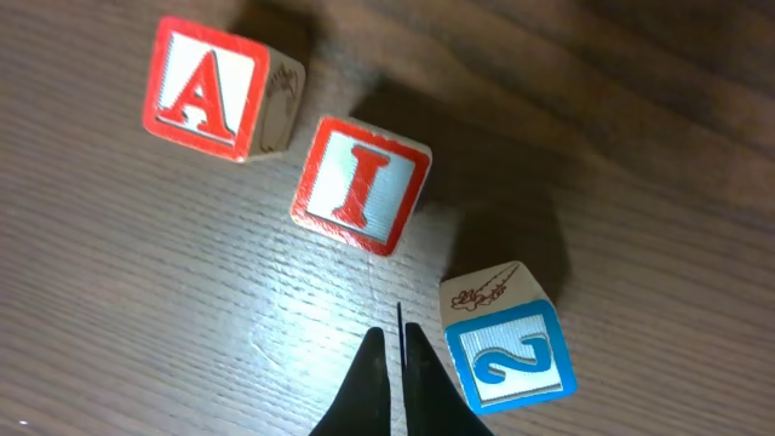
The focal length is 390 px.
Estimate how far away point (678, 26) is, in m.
0.111
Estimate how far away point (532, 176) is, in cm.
12.4
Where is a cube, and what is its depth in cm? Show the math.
Position in the image: (499, 315)
Opposite edges: (484, 269), (525, 405)
Apparent size = sqrt((525 - 484)**2 + (405 - 269)**2) = 142 px
True size ~ 4.0 cm
Distance = focal length * true size / apparent size = 390 * 4.0 / 142 = 11.0 cm
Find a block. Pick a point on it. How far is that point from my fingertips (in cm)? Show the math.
Where the fingertips would meet: pixel (382, 360), depth ~ 9.5 cm
Block: pixel (224, 82), depth ~ 9.8 cm
Forward = object depth - fingertip depth = 9.8 - 9.5 = 0.3 cm
Right of the fingertips ~ -4.0 cm
Down from the fingertips ~ -6.8 cm
Straight-line distance = sqrt(forward**2 + right**2 + down**2) = sqrt(0.3**2 + (-4.0)**2 + (-6.8)**2) = 7.9 cm
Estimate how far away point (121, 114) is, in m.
0.134
